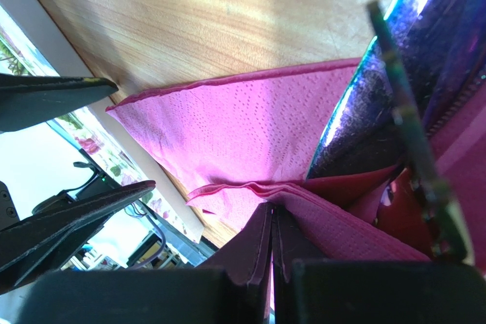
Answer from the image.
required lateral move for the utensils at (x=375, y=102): Right
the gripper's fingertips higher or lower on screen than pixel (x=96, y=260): Higher
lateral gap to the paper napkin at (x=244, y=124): Left by 0.009 m
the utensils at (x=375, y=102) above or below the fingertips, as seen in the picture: Above
